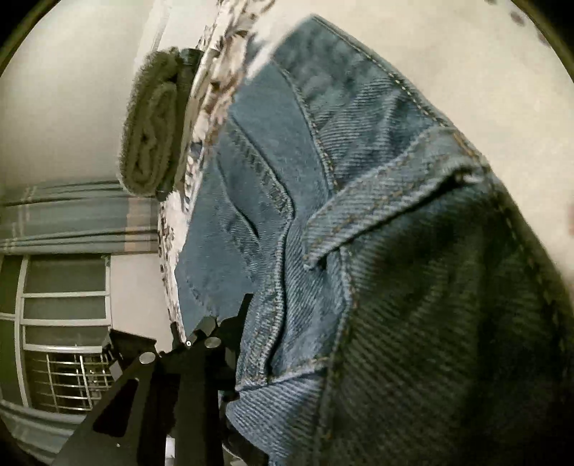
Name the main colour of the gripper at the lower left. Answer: black
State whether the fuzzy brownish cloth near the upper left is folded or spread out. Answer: folded
distance from camera to the spot at x=335, y=154? Answer: 92 mm
Depth estimate for the towel @ x=150, y=125, please. Answer: 333 mm
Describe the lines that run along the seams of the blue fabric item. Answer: rows of visible stitching
